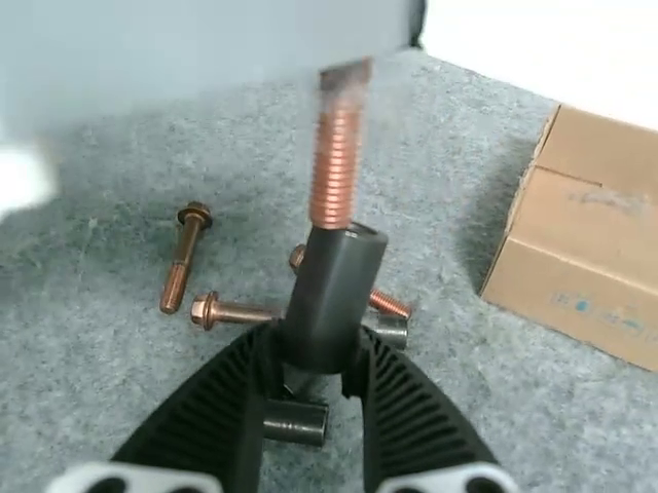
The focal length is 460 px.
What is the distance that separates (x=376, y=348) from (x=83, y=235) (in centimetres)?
24.4

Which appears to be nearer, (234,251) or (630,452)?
(630,452)

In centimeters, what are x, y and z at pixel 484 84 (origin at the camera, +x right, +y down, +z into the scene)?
(14.4, -16.5, 47.3)

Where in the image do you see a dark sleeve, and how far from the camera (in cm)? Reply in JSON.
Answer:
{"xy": [334, 282], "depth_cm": 11.0}

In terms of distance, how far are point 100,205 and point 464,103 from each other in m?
0.326

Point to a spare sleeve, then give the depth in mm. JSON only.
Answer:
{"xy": [295, 421], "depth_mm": 200}

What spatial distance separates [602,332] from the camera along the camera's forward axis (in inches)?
9.26

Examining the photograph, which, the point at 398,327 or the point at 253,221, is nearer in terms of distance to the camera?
the point at 398,327

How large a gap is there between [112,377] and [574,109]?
0.330 meters

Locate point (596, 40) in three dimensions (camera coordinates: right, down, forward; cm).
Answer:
(22.2, -18.1, 40.7)

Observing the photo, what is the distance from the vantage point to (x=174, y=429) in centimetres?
8.2

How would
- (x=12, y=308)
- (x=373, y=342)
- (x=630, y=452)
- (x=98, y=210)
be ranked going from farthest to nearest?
(x=98, y=210) → (x=12, y=308) → (x=630, y=452) → (x=373, y=342)

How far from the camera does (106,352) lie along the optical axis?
0.763 ft

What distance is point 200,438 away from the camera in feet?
0.270

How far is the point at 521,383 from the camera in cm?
23.0

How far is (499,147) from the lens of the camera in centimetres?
38.8

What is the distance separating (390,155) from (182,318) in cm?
20.6

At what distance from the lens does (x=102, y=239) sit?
0.286m

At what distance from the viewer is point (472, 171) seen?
0.361 metres
